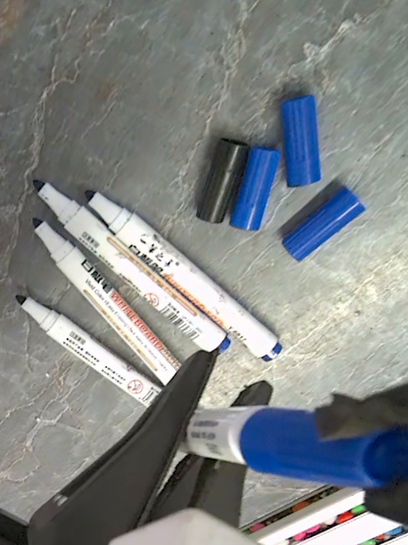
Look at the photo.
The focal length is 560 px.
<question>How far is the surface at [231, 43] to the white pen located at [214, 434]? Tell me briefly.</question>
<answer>Roughly 20.1 centimeters.</answer>
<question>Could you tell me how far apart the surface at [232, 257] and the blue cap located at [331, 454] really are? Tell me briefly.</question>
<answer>Roughly 22.3 centimeters.</answer>
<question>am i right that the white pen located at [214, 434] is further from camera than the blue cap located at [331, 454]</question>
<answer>Yes.</answer>
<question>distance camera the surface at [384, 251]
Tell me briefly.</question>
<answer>About 31.6 centimeters from the camera.</answer>
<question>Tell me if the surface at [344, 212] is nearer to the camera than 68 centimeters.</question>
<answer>Yes.</answer>
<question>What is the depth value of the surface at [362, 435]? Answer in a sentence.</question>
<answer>It's about 9.2 centimeters away.</answer>
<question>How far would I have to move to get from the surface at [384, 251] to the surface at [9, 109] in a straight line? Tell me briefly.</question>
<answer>Close to 18.2 centimeters.</answer>
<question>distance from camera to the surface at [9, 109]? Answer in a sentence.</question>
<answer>It's roughly 29.5 centimeters from the lens.</answer>
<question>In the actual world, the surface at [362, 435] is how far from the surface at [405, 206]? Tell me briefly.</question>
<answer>Around 23.1 centimeters.</answer>
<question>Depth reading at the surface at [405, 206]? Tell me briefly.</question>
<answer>About 30.9 centimeters from the camera.</answer>
